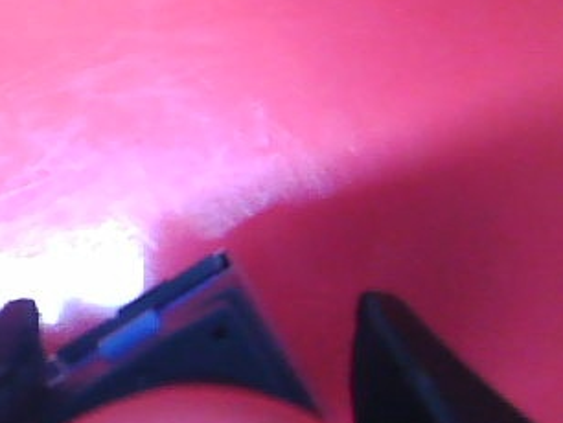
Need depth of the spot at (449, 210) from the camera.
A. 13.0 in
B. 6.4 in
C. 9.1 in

B.

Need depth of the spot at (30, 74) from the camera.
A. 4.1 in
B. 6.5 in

B.

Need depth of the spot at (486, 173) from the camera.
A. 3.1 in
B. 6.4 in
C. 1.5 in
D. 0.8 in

B.

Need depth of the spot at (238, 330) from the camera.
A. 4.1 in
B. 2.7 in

A.

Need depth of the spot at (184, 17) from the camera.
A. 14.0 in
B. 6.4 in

B.

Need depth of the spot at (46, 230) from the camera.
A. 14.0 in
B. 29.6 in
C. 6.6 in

C.

